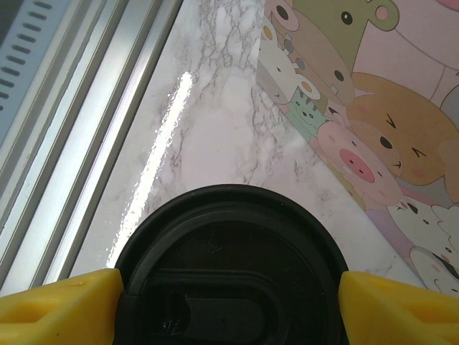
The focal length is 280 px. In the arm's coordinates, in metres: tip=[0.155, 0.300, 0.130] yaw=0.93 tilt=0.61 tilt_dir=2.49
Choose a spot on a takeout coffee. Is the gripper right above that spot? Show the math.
Takeout coffee: pixel (229, 252)
Where the gripper would land: (230, 282)
Gap right in the image ≈ -0.001 m
Gap up in the image ≈ 0.009 m
Image right, in the arm's axes = (cos(yaw), sin(yaw)) = (cos(0.93), sin(0.93)) = (0.598, 0.802)
Image up, in the arm's axes = (-sin(yaw), cos(yaw)) = (-0.802, 0.598)
Move = gap right × image right + gap up × image up = -0.001 × (0.598, 0.802) + 0.009 × (-0.802, 0.598) = (-0.008, 0.005) m
Goal = tip + move = (0.155, 0.300) + (-0.008, 0.005) = (0.147, 0.305) m
Distance to move = √((-0.008)² + 0.005²) = 0.009 m
Lined up (within 0.02 m)? 0.009 < 0.02, so yes
